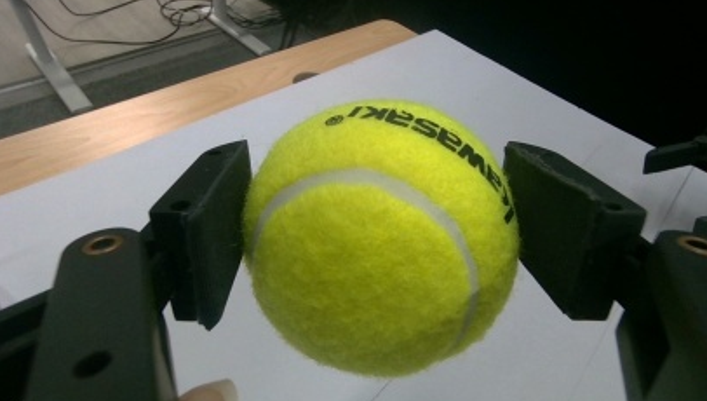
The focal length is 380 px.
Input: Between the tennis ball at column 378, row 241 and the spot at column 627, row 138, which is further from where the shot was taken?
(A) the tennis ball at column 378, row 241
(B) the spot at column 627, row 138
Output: B
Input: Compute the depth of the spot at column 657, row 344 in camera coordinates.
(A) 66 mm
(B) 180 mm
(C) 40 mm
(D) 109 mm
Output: A
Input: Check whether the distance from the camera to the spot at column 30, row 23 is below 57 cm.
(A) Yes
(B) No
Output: B
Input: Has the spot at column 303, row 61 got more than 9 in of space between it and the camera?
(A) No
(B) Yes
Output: B
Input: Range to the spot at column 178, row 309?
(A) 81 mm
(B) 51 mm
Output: A
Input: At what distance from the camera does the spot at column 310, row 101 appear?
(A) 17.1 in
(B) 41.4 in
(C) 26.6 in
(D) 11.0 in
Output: A
